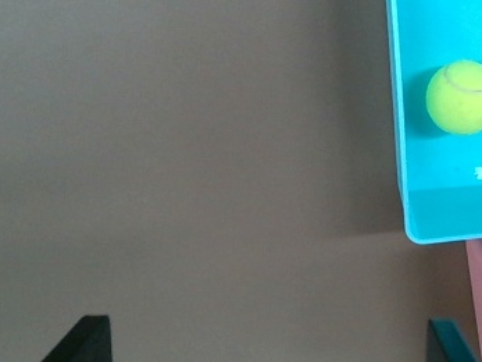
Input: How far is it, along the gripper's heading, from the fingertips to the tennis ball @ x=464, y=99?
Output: about 29.8 cm
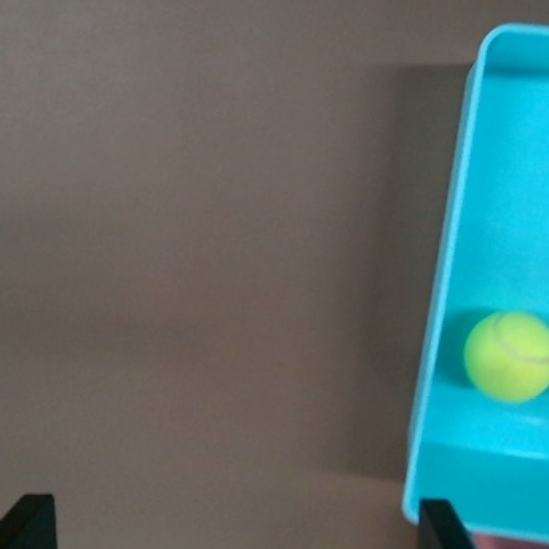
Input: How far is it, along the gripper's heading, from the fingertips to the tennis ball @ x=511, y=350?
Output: about 26.0 cm
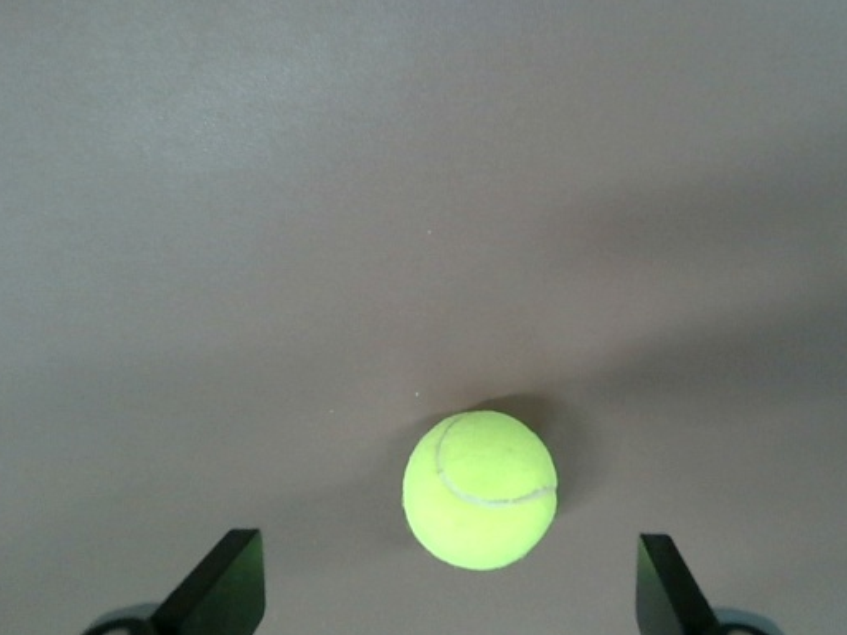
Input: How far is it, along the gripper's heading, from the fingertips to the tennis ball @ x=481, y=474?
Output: about 7.2 cm
